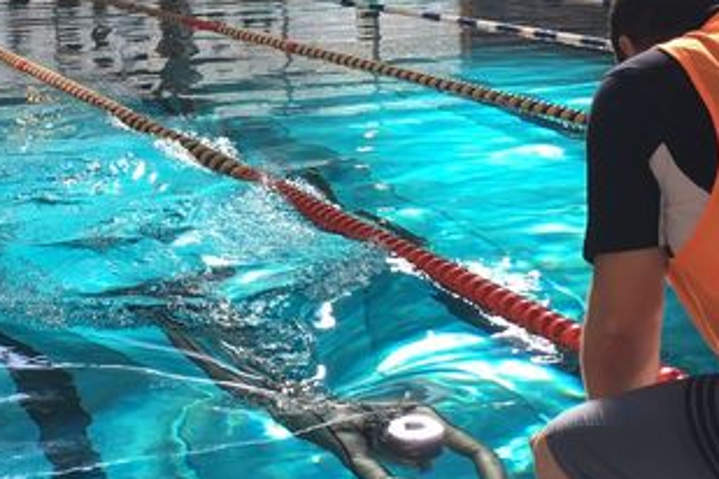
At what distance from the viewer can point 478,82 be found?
9.28 metres

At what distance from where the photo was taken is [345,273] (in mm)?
4794

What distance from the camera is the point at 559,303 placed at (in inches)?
183

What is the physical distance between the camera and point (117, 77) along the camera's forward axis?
9.73m

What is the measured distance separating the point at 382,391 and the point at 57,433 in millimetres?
886

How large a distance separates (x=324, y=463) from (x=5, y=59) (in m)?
7.98

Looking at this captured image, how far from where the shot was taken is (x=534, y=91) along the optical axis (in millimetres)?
8851

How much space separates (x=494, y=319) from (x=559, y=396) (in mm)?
637

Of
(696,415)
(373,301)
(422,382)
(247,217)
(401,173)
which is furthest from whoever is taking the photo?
(401,173)

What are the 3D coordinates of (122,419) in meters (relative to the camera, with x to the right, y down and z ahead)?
(-0.62, 0.47, 3.60)

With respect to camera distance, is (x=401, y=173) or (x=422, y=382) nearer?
(x=422, y=382)

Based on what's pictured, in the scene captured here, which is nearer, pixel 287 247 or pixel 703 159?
pixel 703 159

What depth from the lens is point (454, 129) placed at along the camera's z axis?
7.60 m

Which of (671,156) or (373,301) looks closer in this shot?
(671,156)

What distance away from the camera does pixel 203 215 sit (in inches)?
221

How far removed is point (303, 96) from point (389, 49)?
2.35 meters

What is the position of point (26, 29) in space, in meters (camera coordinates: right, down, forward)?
(-3.15, -1.99, 13.11)

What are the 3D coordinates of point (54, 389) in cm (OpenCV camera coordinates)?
(-84, 42, 381)

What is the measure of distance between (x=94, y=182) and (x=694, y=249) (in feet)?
16.0

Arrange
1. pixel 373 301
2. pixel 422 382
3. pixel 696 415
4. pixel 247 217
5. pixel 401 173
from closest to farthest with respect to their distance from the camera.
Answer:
pixel 696 415 < pixel 422 382 < pixel 373 301 < pixel 247 217 < pixel 401 173

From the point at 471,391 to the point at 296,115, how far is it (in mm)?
4493

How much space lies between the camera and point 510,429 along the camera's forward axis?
138 inches

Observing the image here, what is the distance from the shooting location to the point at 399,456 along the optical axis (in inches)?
129
